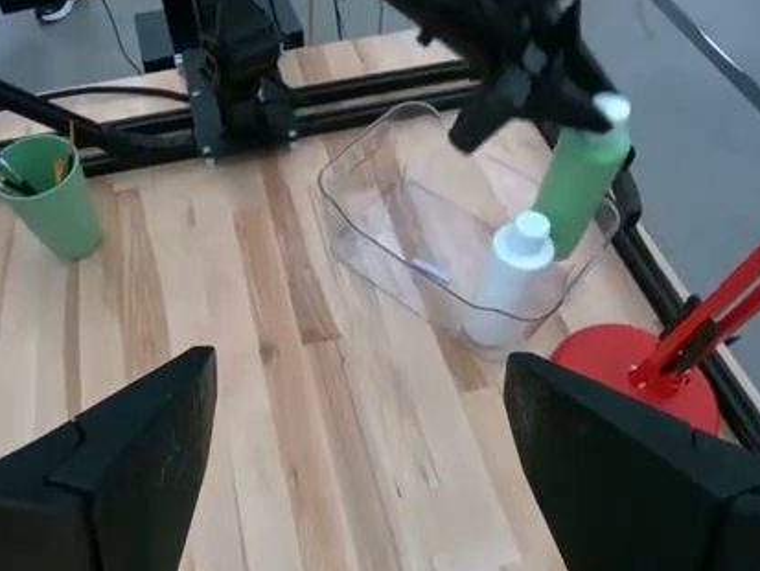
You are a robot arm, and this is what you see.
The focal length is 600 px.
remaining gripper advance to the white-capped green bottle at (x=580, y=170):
35.5 cm.
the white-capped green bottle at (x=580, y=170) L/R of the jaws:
Right.
